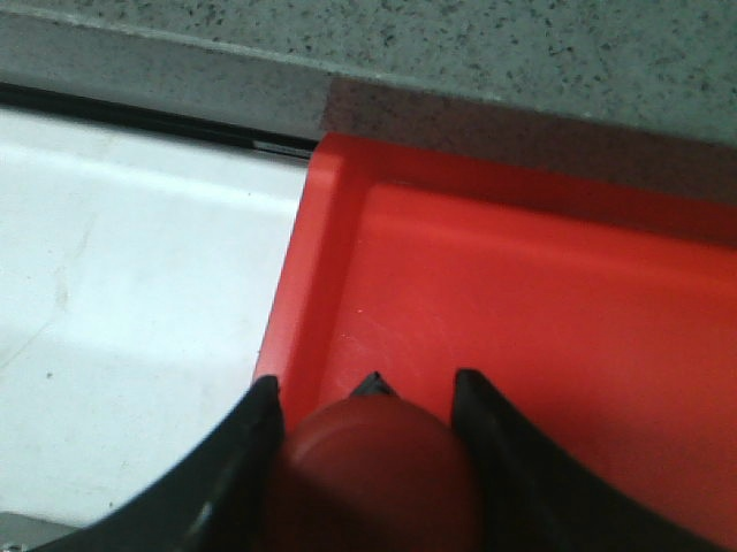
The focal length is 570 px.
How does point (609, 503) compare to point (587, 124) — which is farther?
point (587, 124)

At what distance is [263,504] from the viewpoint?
0.298ft

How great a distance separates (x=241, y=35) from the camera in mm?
185

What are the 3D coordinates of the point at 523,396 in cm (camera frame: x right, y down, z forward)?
(6.7, 5.7, 24.1)

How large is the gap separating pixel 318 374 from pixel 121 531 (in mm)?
173

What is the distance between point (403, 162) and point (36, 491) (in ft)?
0.661

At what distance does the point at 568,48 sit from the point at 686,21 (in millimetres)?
42

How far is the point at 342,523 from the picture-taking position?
8.4cm

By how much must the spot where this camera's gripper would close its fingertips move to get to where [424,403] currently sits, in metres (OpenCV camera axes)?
(0.022, 0.028, 0.124)

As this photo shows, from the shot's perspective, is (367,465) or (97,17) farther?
(97,17)

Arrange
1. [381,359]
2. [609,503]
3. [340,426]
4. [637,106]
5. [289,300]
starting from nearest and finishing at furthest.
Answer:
[609,503] < [340,426] < [637,106] < [289,300] < [381,359]

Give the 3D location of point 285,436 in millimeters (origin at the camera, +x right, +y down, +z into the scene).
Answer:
(-15, 32, 104)

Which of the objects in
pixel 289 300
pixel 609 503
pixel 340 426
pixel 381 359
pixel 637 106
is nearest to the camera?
pixel 609 503

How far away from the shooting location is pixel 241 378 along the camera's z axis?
0.801 ft

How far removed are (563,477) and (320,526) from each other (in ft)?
0.116

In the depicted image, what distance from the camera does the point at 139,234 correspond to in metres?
0.265

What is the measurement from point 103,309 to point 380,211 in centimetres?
13.2

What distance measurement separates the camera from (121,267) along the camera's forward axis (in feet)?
0.855

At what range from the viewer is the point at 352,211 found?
0.839ft

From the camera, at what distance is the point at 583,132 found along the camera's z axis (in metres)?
0.184

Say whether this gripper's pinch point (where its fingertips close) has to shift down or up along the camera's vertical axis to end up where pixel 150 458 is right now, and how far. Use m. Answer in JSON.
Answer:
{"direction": "down", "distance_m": 0.048}

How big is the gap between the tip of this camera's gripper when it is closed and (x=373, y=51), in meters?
0.121

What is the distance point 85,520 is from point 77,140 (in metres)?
0.173

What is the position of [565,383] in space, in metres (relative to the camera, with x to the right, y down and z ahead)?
(0.086, 0.051, 0.243)

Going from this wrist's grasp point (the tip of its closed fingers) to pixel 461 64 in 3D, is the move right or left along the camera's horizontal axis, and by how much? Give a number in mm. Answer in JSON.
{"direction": "right", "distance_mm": 28}

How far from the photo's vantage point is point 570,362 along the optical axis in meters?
0.245

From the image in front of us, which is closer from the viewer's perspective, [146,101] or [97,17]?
[97,17]
